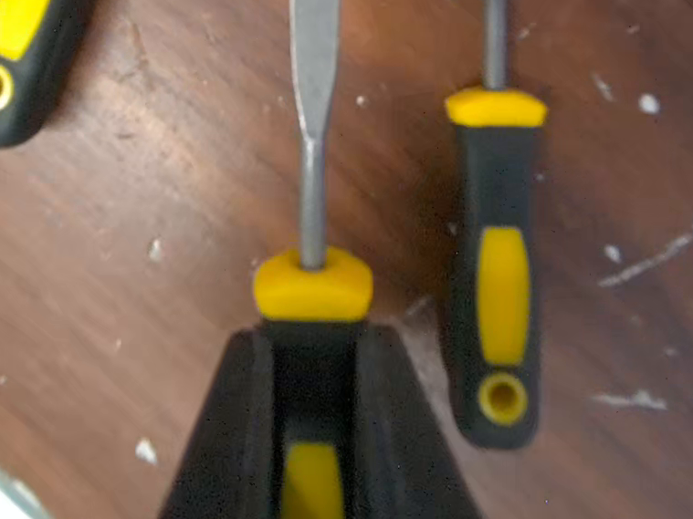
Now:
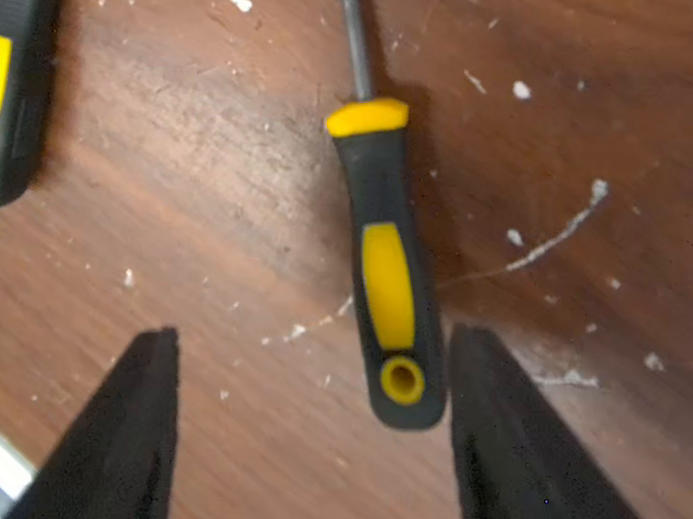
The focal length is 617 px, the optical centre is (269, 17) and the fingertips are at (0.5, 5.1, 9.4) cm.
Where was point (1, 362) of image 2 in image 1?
out of view
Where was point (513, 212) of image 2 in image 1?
[616, 227]
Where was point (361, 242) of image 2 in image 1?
[474, 244]
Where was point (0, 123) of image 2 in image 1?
[34, 44]
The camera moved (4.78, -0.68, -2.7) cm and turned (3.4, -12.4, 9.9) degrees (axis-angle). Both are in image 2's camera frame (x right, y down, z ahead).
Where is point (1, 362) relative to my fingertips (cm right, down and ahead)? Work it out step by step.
In image 1: out of view, so can't triangulate
Depth by eye ≈ 16.4 cm
Right of the camera ≈ -7.2 cm
Down from the camera ≈ 8.6 cm
Offset = (right, down, depth) − fingertips = (-7.2, 8.6, 16.4) − (0.5, 5.1, 9.4) = (-7.7, 3.5, 7.0) cm
Between the fingers? no
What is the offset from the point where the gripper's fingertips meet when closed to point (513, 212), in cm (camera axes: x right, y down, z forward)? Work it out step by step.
In image 1: (616, 227)
Lens distortion: small
With the camera's turn undone = (616, 227) rotated by (-3.4, 12.4, -9.9) degrees = (874, 221)
Shift in x = 874 − 513 = 361 px
Pixels from centre = 874 − 269 = 605 px
Depth = (focal length × move right − pixels from centre × move ahead) / shift = (617 × 4.78 − 605 × (-2.7)) / 361 = (2949.26 − (-1633.5)) / 361 = 4582.76 / 361 = 12.7 cm
Right of the camera ≈ 5.0 cm
Down from the camera ≈ 3.7 cm
Offset = (right, down, depth) − fingertips = (5.0, 3.7, 12.7) − (0.5, 5.1, 9.4) = (4.5, -1.4, 3.3) cm
Between the fingers? no
